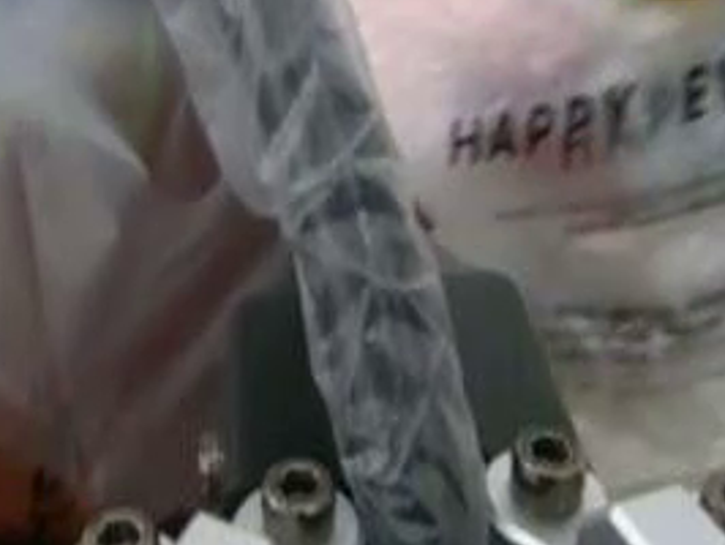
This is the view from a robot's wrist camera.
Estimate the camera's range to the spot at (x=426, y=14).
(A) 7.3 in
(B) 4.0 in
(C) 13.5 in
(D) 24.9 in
(C)

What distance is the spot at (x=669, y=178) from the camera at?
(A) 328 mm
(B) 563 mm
(A)

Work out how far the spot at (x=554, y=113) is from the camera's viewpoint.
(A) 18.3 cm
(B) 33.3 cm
(B)

